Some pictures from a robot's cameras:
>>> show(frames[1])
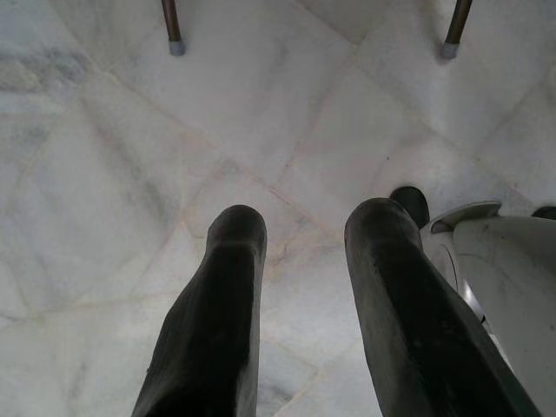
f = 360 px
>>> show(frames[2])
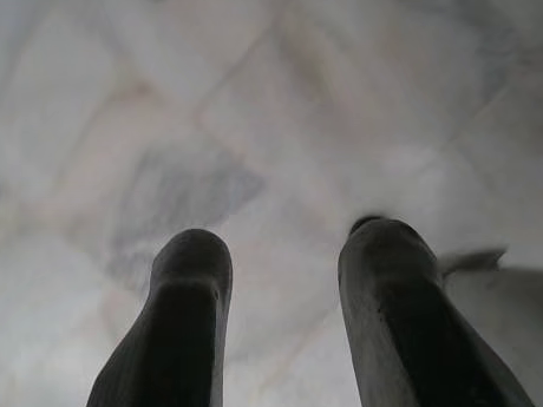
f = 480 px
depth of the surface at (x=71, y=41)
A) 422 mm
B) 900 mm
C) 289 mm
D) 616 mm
D
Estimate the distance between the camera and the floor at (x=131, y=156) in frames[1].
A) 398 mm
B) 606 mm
B
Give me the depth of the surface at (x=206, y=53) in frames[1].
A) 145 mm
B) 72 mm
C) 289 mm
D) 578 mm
D
